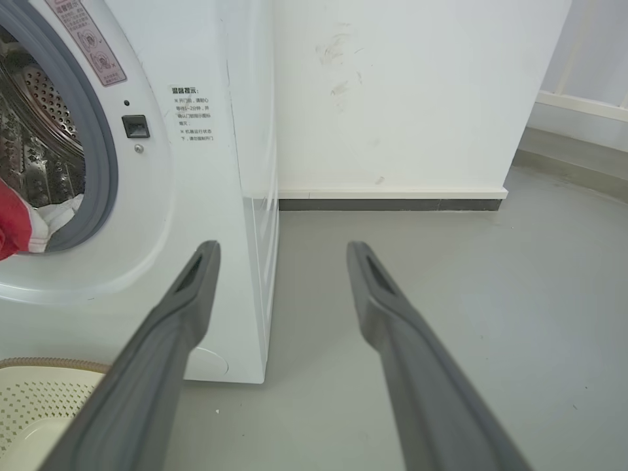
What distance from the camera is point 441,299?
77.7cm

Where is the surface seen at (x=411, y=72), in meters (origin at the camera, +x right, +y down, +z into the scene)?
(0.234, -0.396, 0.806)

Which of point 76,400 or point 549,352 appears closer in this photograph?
point 76,400

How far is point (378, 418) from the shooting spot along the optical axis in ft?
1.847

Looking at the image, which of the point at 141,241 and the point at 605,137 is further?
the point at 605,137

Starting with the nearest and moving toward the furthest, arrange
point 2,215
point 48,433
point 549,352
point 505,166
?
point 2,215 → point 48,433 → point 549,352 → point 505,166

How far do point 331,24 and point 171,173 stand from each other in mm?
622

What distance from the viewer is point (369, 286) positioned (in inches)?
3.82

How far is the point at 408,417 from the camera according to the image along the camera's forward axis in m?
0.071

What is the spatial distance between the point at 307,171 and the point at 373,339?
0.904m

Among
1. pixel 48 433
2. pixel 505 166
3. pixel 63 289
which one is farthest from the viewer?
pixel 505 166

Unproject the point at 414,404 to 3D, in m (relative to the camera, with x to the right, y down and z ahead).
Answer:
(0.020, 0.035, 0.069)

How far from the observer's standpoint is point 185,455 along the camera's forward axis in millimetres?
498

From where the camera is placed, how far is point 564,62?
1249mm

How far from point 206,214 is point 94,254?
19.1cm

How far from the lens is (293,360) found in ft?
2.105

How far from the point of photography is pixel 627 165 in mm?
1212

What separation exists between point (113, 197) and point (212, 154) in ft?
0.478

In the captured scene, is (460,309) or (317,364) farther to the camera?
(460,309)

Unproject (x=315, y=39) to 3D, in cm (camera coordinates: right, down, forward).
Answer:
(0.3, -46.0, 75.3)

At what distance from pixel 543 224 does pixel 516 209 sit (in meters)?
0.087

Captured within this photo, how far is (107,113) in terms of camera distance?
0.291 meters

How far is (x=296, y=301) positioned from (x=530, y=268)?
59.4 cm
